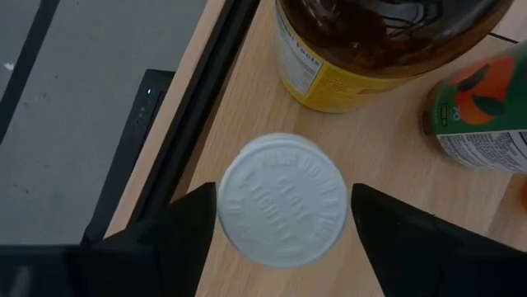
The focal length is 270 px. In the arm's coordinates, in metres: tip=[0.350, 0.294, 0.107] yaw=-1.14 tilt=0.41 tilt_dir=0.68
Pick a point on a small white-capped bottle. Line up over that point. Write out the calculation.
Small white-capped bottle: at (282, 198)
Where the gripper would land: (289, 197)
Offset right in the image ≈ -0.002 m
Offset up in the image ≈ 0.002 m
Image right, in the arm's axes = (cos(yaw), sin(yaw)) = (cos(-1.14), sin(-1.14)) = (0.418, -0.909)
Image up, in the arm's axes = (-sin(yaw), cos(yaw)) = (0.909, 0.418)
Move = offset right × image right + offset up × image up = -0.002 × (0.418, -0.909) + 0.002 × (0.909, 0.418) = (0.001, 0.003) m
Target = tip + move = (0.350, 0.294) + (0.001, 0.003) = (0.351, 0.297) m
Length of the move = √(0.001² + 0.003²) = 0.003 m
Already lined up (within 0.02 m)? 0.003 < 0.02, so yes
